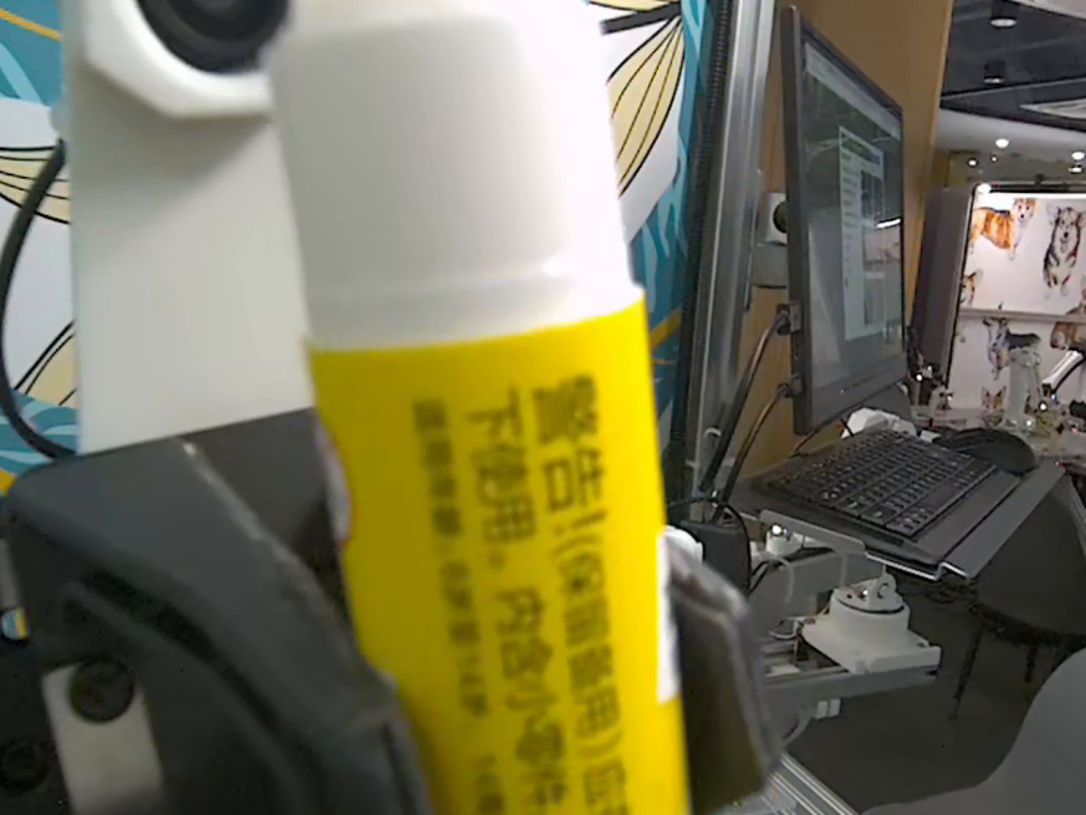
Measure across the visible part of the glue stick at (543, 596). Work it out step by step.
Actual size ≈ 2.1 cm
Endpoints: (356, 626), (663, 578)
Size in pixels = √((663 − 356)² + (626 − 578)²) = 311 px
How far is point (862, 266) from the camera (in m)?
0.696
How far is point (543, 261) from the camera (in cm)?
6.0
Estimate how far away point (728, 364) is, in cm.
73.5
